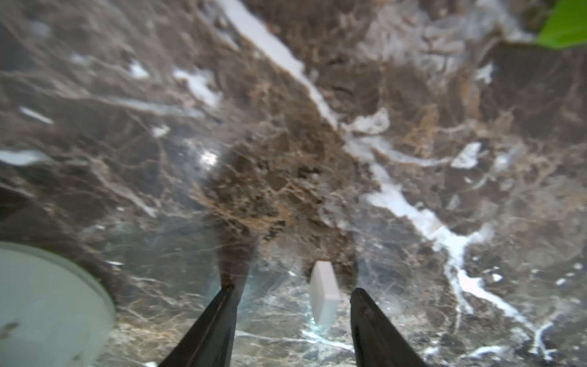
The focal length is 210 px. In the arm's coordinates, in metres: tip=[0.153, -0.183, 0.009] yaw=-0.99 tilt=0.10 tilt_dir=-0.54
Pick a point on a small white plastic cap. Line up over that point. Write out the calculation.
Small white plastic cap: pixel (325, 294)
Where the gripper would land: (290, 294)
Error right in the image ≈ 0.012 m
Error up in the image ≈ 0.018 m
Image right, in the arm's axes = (cos(yaw), sin(yaw)) = (cos(-0.99), sin(-0.99)) = (0.549, -0.836)
Image up, in the arm's axes = (-sin(yaw), cos(yaw)) = (0.836, 0.549)
Move = error right × image right + error up × image up = 0.012 × (0.549, -0.836) + 0.018 × (0.836, 0.549) = (0.022, 0.000) m
Target = tip + move = (0.153, -0.183) + (0.022, 0.000) = (0.175, -0.183) m
Length of the move = √(0.022² + 0.000²) = 0.022 m
Already lined up (within 0.02 m)? 0.022 ≥ 0.02, so no
